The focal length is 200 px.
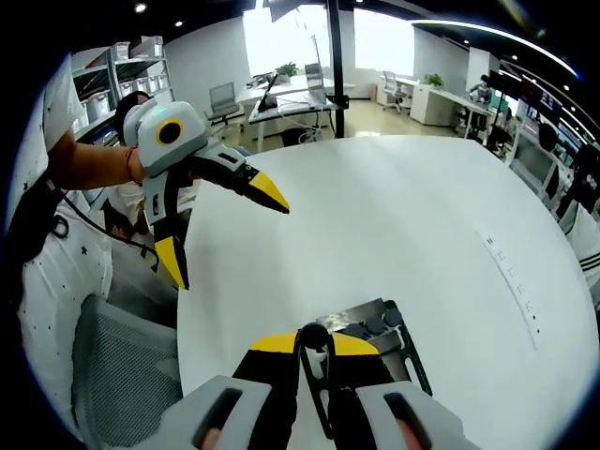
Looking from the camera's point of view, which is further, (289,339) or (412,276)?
(412,276)

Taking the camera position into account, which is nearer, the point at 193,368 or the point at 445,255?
the point at 193,368

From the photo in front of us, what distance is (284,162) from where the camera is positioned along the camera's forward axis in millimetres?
500

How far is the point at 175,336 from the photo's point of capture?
235 millimetres

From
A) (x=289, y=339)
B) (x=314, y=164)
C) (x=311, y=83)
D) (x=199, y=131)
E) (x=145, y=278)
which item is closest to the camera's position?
(x=289, y=339)

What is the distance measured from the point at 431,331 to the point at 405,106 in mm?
4314

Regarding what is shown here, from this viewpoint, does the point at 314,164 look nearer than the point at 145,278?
No

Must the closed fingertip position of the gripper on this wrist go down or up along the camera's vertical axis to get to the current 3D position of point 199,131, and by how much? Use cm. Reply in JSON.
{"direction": "up", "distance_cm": 16.9}

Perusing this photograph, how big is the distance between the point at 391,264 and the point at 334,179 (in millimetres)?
236

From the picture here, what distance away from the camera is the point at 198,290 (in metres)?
0.28

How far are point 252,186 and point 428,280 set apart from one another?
0.910ft

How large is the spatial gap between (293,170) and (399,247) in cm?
31.0

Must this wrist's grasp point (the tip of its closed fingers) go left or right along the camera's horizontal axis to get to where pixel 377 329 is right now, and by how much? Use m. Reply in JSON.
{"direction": "right", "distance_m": 0.064}

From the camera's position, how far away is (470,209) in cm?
34.9

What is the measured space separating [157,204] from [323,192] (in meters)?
0.32

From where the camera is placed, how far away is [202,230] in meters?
0.36

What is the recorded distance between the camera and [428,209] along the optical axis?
1.166 feet

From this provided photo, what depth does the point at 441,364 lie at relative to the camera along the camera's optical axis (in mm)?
180

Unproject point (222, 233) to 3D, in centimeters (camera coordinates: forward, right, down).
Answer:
(35.3, -16.2, -0.7)

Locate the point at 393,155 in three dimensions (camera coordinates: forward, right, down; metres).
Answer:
(0.502, 0.245, -0.237)

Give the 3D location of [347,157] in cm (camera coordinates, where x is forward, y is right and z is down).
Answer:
(49.3, 10.4, -21.2)

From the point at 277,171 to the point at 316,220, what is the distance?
0.665 feet

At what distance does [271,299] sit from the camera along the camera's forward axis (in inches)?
10.51

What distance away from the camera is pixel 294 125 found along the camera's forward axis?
2249 mm

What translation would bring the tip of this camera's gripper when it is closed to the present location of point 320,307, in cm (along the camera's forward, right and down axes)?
(12.9, 1.2, 3.2)

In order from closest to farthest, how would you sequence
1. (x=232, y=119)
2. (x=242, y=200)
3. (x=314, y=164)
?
(x=242, y=200) → (x=314, y=164) → (x=232, y=119)

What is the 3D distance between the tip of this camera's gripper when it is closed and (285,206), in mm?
114
